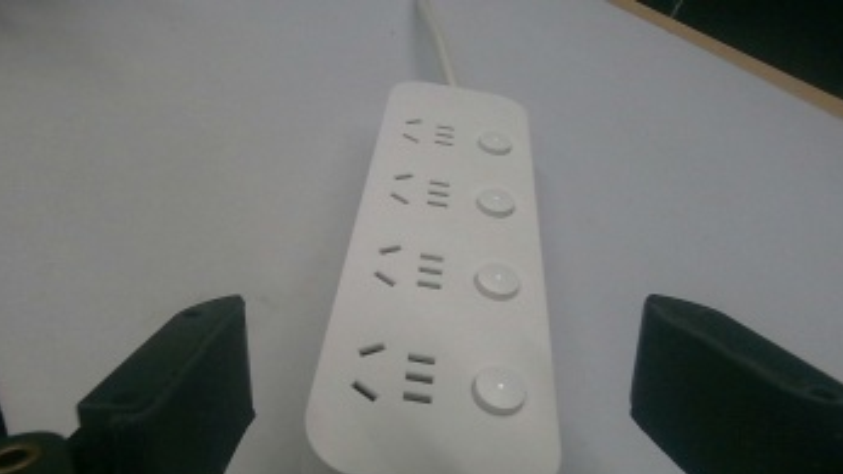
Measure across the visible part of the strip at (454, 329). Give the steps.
Physical span: about 6.6 cm
Endpoints: (329, 329), (547, 329)
Span in the image = 547 - 329 = 218 px
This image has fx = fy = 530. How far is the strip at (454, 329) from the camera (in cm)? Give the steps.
Depth = focal length * physical span / span in the image = 530 * 6.6 / 218 = 16.0 cm
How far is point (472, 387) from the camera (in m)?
0.143
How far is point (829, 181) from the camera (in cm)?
31.0
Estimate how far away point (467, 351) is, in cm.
15.2
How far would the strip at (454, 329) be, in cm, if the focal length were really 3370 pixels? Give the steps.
Depth = focal length * physical span / span in the image = 3370 * 6.6 / 218 = 102.0 cm
